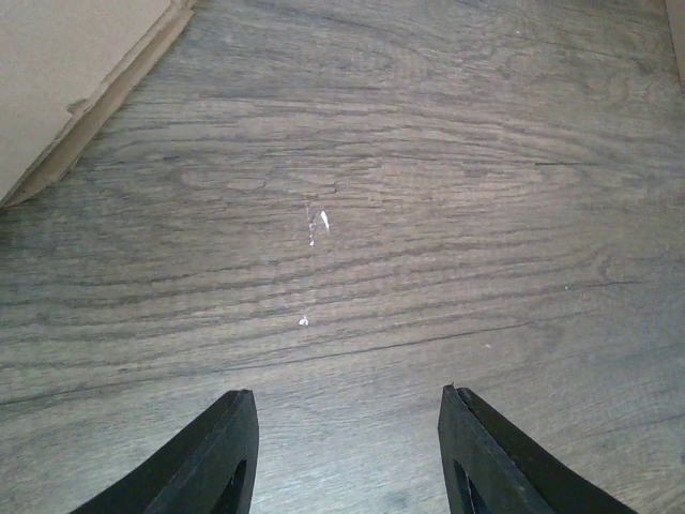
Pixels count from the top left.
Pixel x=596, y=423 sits 318 millimeters from the camera.
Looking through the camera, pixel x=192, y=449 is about 66 millimeters away.
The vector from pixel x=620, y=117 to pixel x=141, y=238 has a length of 417 millimeters.
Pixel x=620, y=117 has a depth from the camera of 386 millimeters.
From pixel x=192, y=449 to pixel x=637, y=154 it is 456 millimeters.
